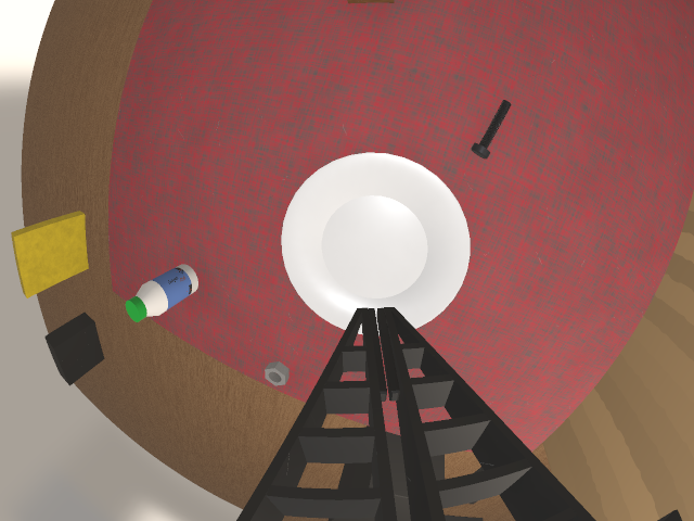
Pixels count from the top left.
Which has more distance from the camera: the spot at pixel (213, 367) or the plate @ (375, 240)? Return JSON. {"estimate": "spot at pixel (213, 367)"}
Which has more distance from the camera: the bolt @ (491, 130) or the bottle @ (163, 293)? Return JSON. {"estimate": "bottle"}
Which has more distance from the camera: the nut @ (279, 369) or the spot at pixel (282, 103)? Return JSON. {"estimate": "nut @ (279, 369)"}
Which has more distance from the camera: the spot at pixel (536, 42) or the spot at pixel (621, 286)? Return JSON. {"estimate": "spot at pixel (621, 286)"}
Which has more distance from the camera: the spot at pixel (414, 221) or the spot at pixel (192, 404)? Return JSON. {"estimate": "spot at pixel (192, 404)"}
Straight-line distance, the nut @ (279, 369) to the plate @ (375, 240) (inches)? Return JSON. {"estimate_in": 9.1}
